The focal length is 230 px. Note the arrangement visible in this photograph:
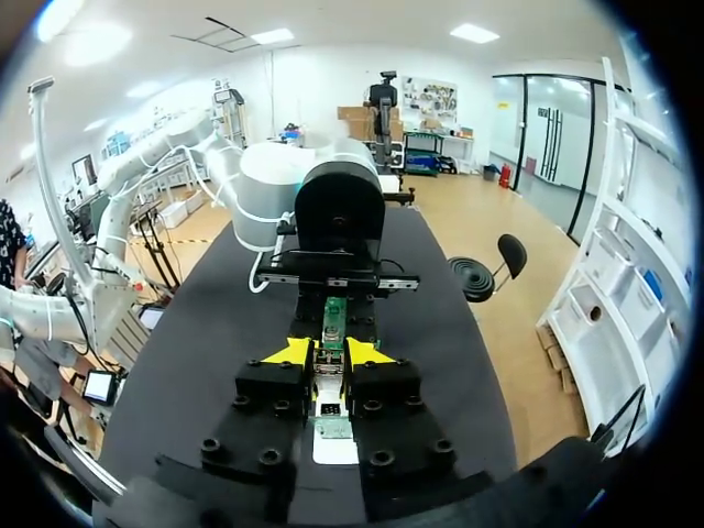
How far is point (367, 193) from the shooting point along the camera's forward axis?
0.168 m

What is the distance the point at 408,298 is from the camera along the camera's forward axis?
45.3 cm

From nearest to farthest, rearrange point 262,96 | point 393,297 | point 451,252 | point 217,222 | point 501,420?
point 501,420
point 393,297
point 451,252
point 217,222
point 262,96

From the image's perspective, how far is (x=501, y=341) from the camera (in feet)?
3.564

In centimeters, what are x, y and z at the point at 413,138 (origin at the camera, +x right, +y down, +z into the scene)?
(131.0, -205.8, 350.1)

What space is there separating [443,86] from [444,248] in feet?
10.724

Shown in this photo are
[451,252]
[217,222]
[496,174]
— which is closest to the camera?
[451,252]

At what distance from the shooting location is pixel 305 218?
0.608ft

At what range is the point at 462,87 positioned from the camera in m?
2.912

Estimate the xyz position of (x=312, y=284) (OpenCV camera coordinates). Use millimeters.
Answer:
(-20, 22, 186)

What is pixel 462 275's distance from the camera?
1096mm

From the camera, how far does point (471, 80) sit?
2795 mm

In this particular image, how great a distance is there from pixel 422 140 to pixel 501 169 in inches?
68.33

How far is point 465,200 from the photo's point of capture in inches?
106.49

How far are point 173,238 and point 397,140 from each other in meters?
3.392

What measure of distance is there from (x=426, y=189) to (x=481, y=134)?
216.2 cm

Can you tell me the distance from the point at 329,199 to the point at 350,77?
3.962 m

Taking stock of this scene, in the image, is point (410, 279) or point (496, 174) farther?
point (496, 174)

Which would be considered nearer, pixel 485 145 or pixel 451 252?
pixel 451 252

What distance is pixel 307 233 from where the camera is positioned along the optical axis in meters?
0.195

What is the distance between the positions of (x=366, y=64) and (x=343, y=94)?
68.7cm

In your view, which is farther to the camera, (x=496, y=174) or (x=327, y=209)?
(x=496, y=174)

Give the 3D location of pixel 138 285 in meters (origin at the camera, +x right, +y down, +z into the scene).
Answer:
(-0.625, 0.090, 0.525)
